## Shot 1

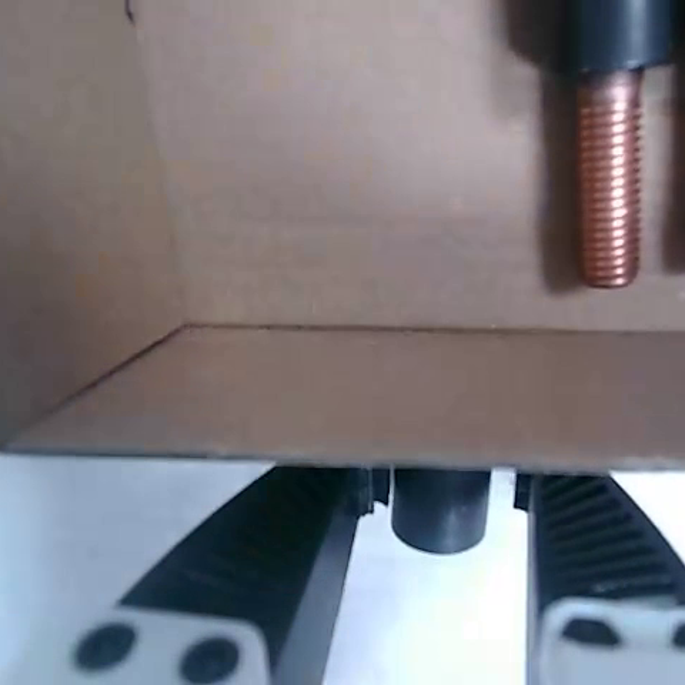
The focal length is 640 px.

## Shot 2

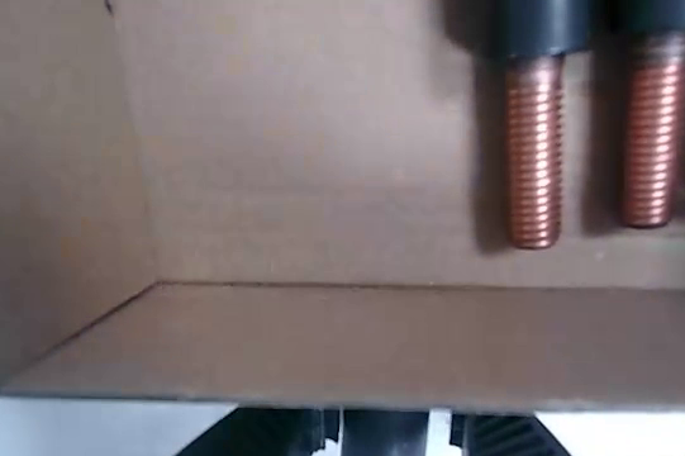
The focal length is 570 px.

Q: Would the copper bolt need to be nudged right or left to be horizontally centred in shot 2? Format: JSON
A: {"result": "left"}
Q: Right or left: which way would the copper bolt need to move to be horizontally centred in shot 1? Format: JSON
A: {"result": "left"}
